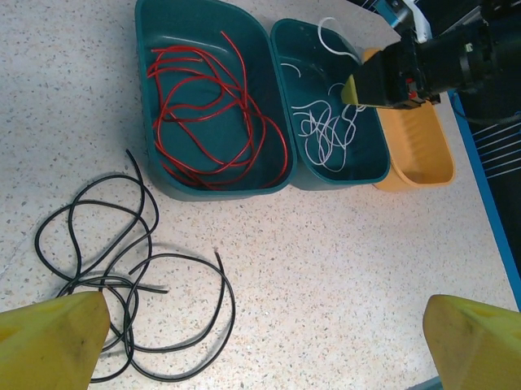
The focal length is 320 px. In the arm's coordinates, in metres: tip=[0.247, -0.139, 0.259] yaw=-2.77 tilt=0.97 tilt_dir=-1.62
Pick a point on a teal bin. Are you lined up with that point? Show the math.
Teal bin: pixel (165, 22)
Spot straight below the gripper: (132, 314)
Gap right in the picture ≈ -0.016 m (as if seen from straight overhead; perspective puts the point's pixel right of the landing spot)
Gap up in the picture ≈ 0.327 m
Picture right, in the arm's axes = (cos(yaw), sin(yaw)) = (cos(-2.77), sin(-2.77)) = (-0.932, -0.363)
Picture up, in the arm's axes = (-sin(yaw), cos(yaw)) = (0.363, -0.932)
Move = gap right × picture right + gap up × picture up = -0.016 × (-0.932, -0.363) + 0.327 × (0.363, -0.932) = (0.134, -0.299) m
Goal = tip + move = (0.247, -0.139) + (0.134, -0.299) = (0.381, -0.438) m
Distance to move = √(0.134² + (-0.299)²) = 0.328 m
Lined up (within 0.02 m)? 0.328 ≥ 0.02, so no
